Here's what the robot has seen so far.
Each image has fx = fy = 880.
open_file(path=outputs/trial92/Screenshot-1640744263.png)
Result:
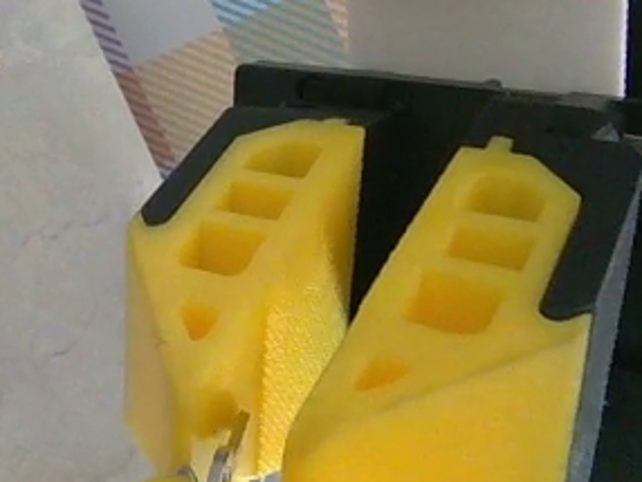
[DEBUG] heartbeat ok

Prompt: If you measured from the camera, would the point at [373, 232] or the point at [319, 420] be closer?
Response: The point at [319, 420]

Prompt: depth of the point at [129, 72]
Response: 0.750 m

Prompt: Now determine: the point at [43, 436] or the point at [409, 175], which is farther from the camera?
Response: The point at [43, 436]

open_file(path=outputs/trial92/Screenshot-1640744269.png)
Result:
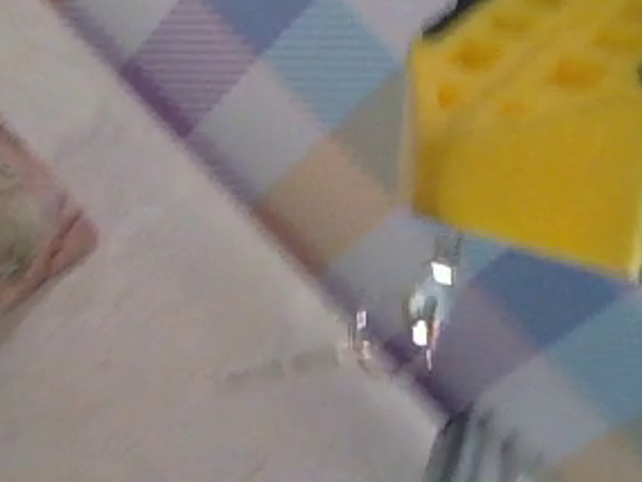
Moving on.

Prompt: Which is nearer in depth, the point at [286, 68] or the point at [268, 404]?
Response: The point at [268, 404]

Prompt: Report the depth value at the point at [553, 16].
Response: 0.167 m

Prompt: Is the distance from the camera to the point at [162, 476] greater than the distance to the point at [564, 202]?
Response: Yes

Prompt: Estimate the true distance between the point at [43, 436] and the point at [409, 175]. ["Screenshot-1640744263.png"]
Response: 0.360 m

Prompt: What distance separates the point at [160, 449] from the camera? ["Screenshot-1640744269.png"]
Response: 0.496 m

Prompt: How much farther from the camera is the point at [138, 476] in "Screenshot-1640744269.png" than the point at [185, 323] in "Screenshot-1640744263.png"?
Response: 0.360 m

